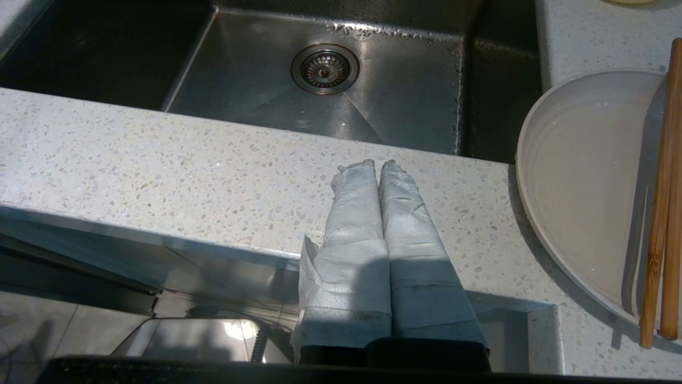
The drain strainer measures twelve centimetres across.
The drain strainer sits sixty centimetres from the camera.
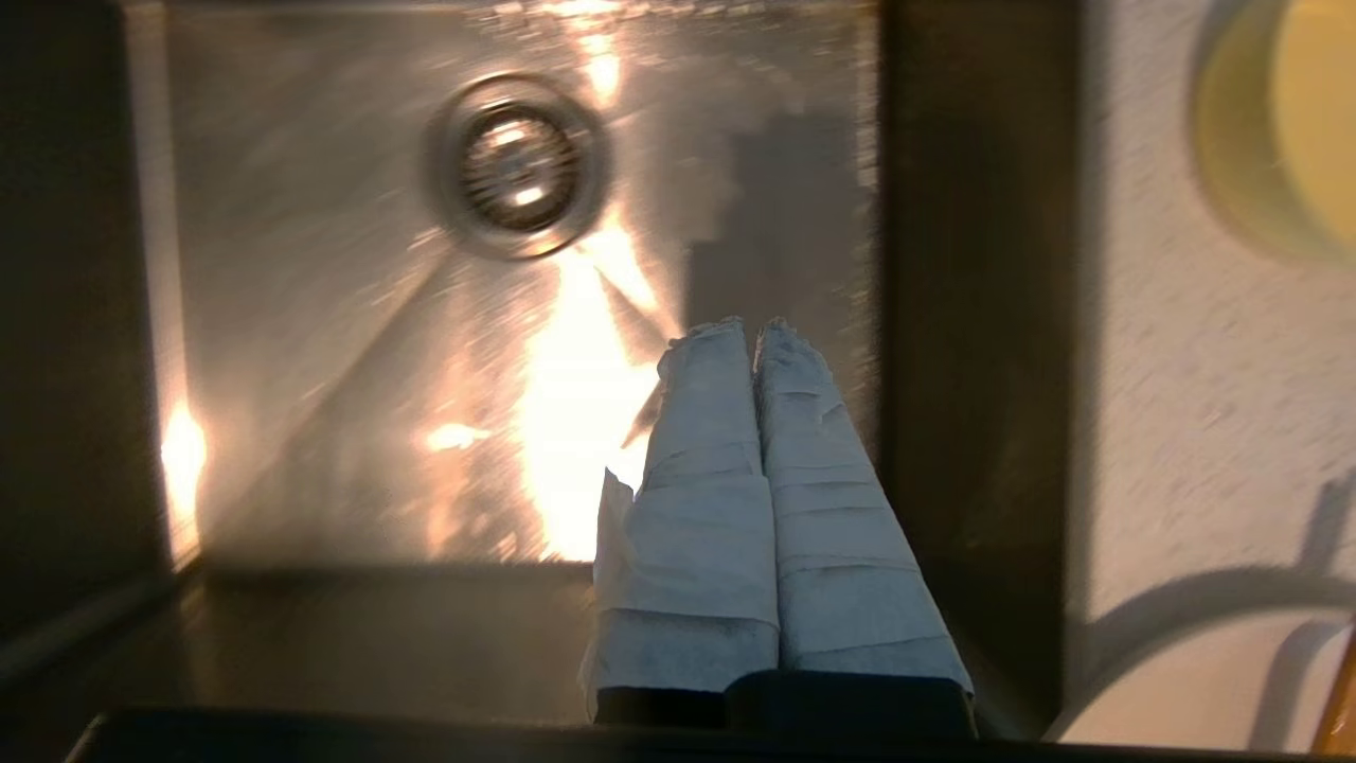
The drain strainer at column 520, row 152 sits forty-six centimetres from the camera.
